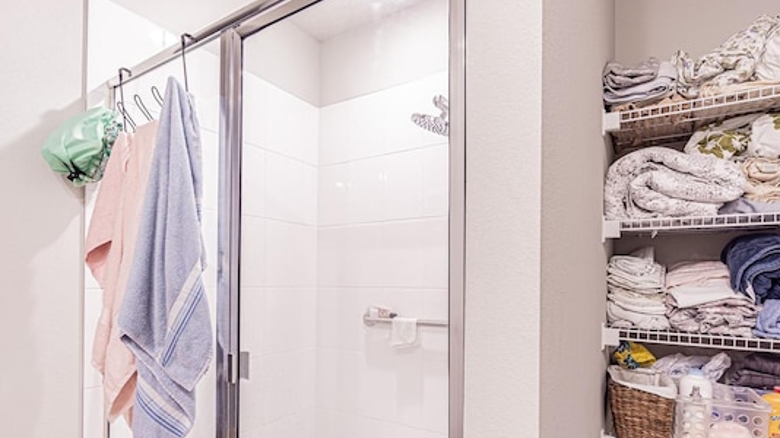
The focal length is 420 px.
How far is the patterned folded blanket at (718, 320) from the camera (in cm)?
108.2
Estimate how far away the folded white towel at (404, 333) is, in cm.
108.6
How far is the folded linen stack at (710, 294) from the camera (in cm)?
111.3
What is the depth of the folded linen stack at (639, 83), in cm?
115.1
